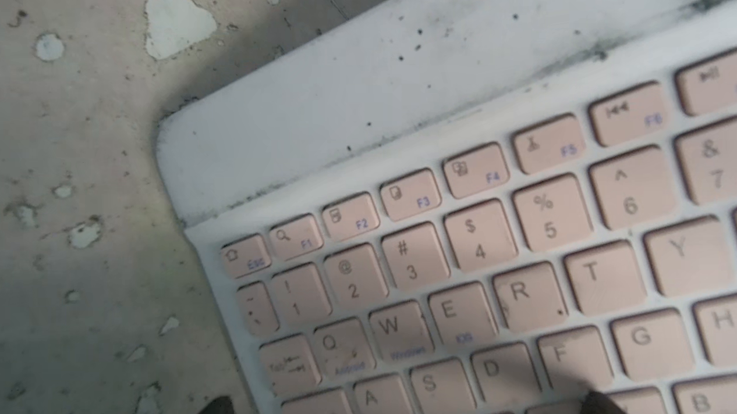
Operator: Do we move right or left to line up with the skewed pink keyboard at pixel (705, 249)?
(A) left (B) right
Robot: B
